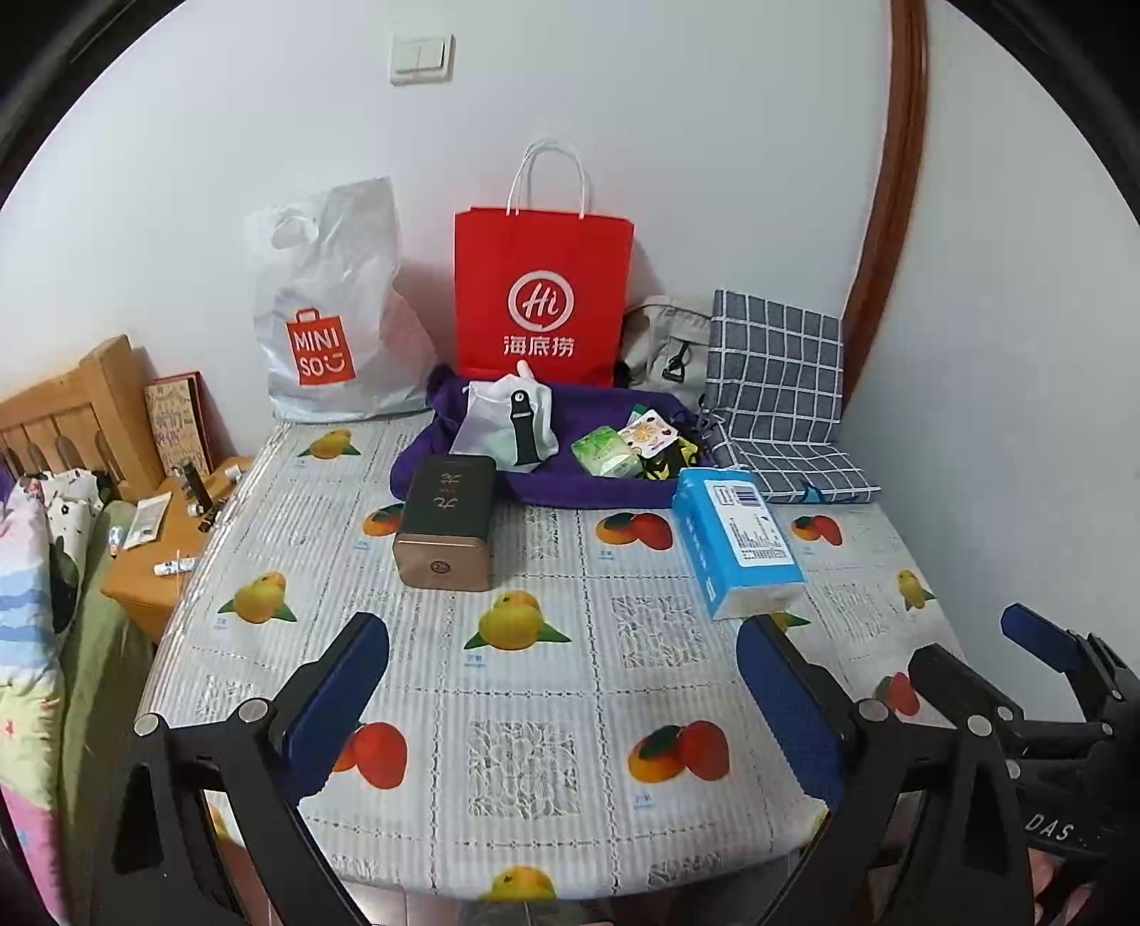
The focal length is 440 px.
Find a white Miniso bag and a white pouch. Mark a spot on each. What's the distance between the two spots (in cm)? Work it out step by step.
White Miniso bag: pixel (346, 352), depth ≈ 46.2 cm
White pouch: pixel (504, 426), depth ≈ 50.3 cm
Difference across the image ≈ 21.3 cm
Depth difference = 50.3 − 46.2 = 4.1 cm
Straight-line distance = √(difference across the image² + depth difference²) = √(21.3² + 4.1²) = 21.7 cm
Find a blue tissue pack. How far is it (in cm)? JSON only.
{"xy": [738, 551], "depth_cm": 37.3}
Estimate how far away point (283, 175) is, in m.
0.432
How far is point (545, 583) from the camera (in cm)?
40.1
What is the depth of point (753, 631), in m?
0.102
